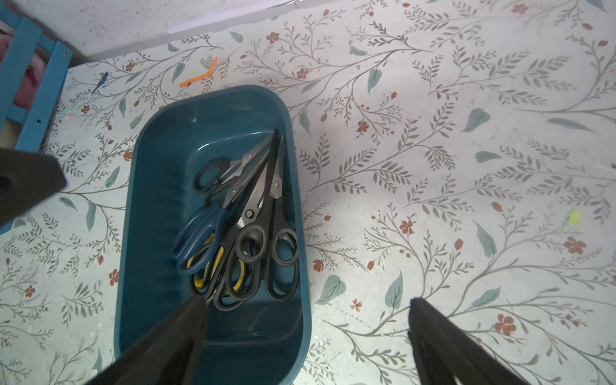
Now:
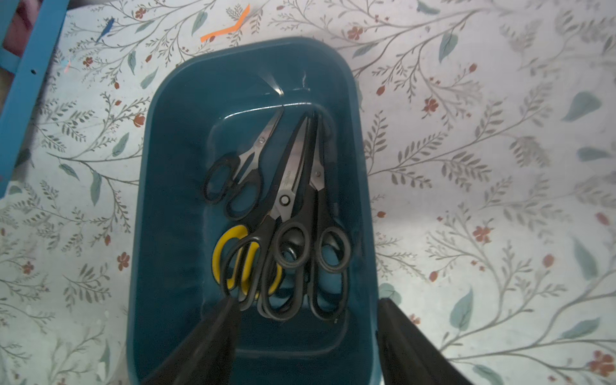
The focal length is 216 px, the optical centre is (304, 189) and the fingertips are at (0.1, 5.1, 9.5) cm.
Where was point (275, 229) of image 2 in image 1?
[238, 233]
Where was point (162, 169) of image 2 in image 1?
[144, 194]
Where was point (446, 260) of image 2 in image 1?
[380, 251]
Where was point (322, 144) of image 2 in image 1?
[282, 161]
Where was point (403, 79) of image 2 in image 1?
[340, 107]
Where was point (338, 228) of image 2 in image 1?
[291, 230]
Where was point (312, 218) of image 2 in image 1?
[269, 222]
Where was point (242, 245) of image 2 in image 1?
[212, 251]
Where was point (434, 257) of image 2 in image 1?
[370, 249]
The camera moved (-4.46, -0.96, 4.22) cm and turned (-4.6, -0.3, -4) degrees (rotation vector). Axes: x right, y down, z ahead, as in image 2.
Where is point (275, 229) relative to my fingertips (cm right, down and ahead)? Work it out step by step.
Same point in image 1: (238, 233)
Lens distortion: small
Corrected for the turn = (238, 233) rotated by (4.6, 0.3, 4) degrees = (238, 211)
Parallax in x = 238 - 275 = -37 px
Pixels from centre = 238 - 304 = -66 px
Depth = (focal length * move right - pixels from centre * move ahead) / parallax = (216 * (-4.46) - (-66) * 4.22) / (-37) = (-963.36 - (-278.52)) / (-37) = -684.84 / (-37) = 18.5 cm
Right of the camera: about -2.5 cm
Down from the camera: about 3.2 cm
Offset = (right, down, depth) - fingertips = (-2.5, 3.2, 18.5) - (0.1, 5.1, 9.5) = (-2.6, -1.9, 9.0) cm
Would closing now pinch that exact spot? no
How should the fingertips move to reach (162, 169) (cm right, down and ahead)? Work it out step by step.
Same point in image 1: (144, 194)
Lens distortion: small
Corrected for the turn = (144, 194) rotated by (4.6, 0.3, 4) degrees = (146, 166)
Parallax in x = 146 - 162 = -16 px
Pixels from centre = 146 - 304 = -158 px
Depth = (focal length * move right - pixels from centre * move ahead) / parallax = (216 * (-4.46) - (-158) * 4.22) / (-16) = (-963.36 - (-666.76)) / (-16) = -296.6 / (-16) = 18.5 cm
Right of the camera = (x - centre x) * depth / focal length = (162 - 304) * 18.5 / 216 = -12.2 cm
Down from the camera = (y - centre y) * depth / focal length = (169 - 189) * 18.5 / 216 = -1.7 cm
Offset = (right, down, depth) - fingertips = (-12.2, -1.7, 18.5) - (0.1, 5.1, 9.5) = (-12.3, -6.8, 9.0) cm
Would closing now pinch that exact spot? no
